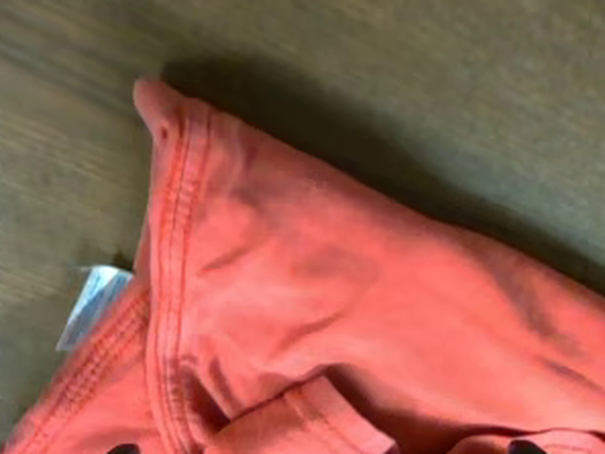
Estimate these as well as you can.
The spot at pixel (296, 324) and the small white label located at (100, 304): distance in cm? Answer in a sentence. The distance of the spot at pixel (296, 324) from the small white label located at (100, 304) is about 6.7 centimetres.
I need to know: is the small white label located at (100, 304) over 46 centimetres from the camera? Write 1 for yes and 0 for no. 0
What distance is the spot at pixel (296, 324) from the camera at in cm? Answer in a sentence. The depth at the spot at pixel (296, 324) is 20.3 centimetres.
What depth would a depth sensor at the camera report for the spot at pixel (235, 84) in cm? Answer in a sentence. The spot at pixel (235, 84) appears at a camera distance of 20.2 centimetres.
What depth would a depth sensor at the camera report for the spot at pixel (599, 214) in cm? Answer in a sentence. The picture puts the spot at pixel (599, 214) at a depth of 23.0 centimetres.
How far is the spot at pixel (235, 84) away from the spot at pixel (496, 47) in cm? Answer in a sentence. The distance of the spot at pixel (235, 84) from the spot at pixel (496, 47) is about 8.2 centimetres.
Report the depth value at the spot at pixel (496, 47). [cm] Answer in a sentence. As far as I can tell, the spot at pixel (496, 47) is 20.6 centimetres from the camera.
